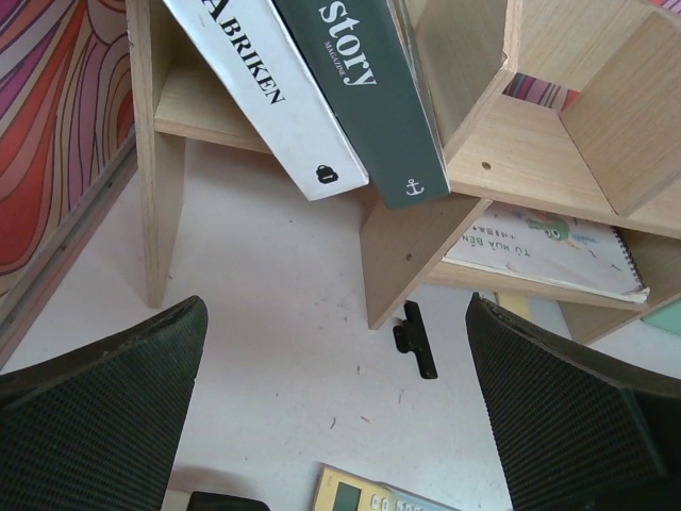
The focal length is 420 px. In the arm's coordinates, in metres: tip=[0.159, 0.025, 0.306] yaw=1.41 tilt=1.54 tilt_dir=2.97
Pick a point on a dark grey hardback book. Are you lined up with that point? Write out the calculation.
Dark grey hardback book: at (355, 43)
Going straight down, the gripper lands at: (233, 468)
Error right in the picture ≈ -0.006 m (measured in the arm's xy plane; from this camera angle, the point appears right of the landing spot)
Error up in the picture ≈ 0.095 m
Picture right, in the arm's axes = (cos(yaw), sin(yaw)) = (cos(1.41), sin(1.41)) = (0.160, 0.987)
Picture up, in the arm's axes = (-sin(yaw), cos(yaw)) = (-0.987, 0.160)
Move = error right * picture right + error up * picture up = -0.006 * (0.160, 0.987) + 0.095 * (-0.987, 0.160) = (-0.095, 0.009) m
Goal = tip + move = (0.159, 0.025) + (-0.095, 0.009) = (0.064, 0.034) m
Distance to move = sqrt((-0.095)^2 + 0.009^2) = 0.095 m
Lined up (within 0.02 m)? 0.095 >= 0.02, so no
